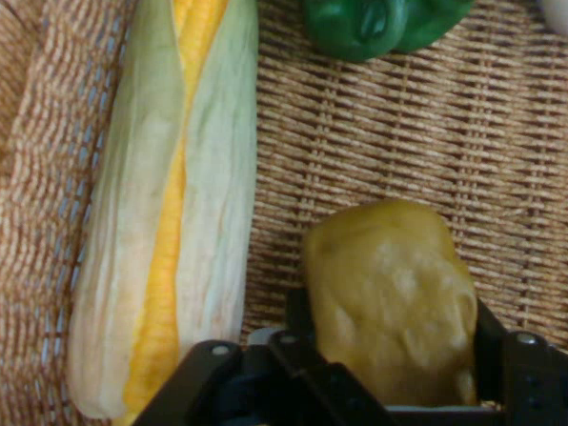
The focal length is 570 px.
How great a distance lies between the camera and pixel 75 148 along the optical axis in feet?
0.681

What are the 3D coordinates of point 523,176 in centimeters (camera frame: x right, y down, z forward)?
(9.5, -1.4, 22.9)

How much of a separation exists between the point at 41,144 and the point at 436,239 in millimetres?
130

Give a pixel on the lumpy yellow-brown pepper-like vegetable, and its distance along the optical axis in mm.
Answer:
(391, 300), 153 mm

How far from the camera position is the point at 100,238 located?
17.4 centimetres

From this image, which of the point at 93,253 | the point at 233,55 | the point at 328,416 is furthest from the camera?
the point at 233,55

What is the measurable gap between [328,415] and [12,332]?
127mm

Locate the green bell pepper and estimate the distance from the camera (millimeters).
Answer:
(379, 12), 209 millimeters

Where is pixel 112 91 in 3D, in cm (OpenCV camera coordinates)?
(-6.4, -4.6, 21.9)

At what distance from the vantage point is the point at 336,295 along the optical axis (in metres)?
0.156

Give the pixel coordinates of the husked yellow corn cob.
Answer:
(171, 194)

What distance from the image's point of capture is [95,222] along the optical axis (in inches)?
7.00

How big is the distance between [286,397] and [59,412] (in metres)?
0.109

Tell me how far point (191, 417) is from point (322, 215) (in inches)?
5.09

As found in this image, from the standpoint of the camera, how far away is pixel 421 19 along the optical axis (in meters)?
0.216

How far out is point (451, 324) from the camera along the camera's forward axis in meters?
0.149

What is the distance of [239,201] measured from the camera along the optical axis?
0.189 meters

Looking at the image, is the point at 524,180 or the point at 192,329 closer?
the point at 192,329

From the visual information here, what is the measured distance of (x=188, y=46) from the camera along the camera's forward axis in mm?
191

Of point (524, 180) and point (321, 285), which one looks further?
point (524, 180)
